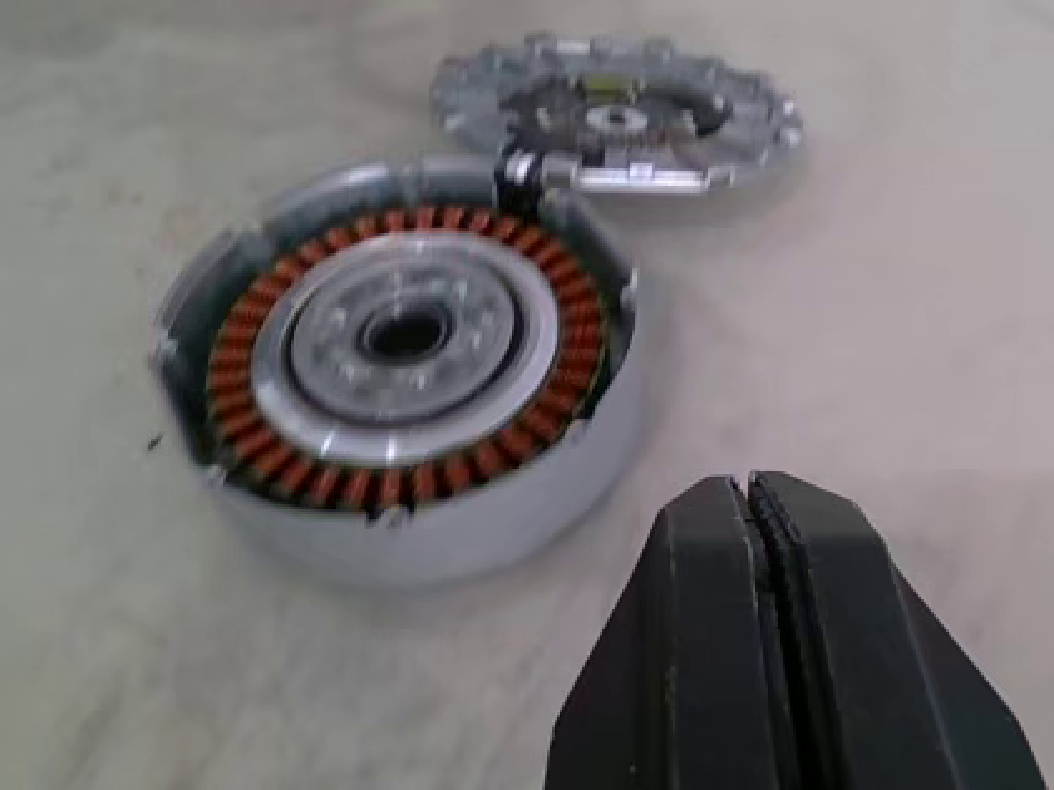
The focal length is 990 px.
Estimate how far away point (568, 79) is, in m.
0.26
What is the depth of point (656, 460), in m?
0.20
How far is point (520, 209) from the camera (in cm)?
21.4
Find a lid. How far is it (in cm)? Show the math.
Position in the image: (616, 116)
Edge pixels: (434, 110), (798, 119)
Size in pixels = √((798 − 434)² + (119 − 110)²) = 364 px
Physical size ≈ 8.8 cm
Distance from the camera = focal length × physical size / size in pixels = 990 × 8.8 / 364 = 23.9 cm
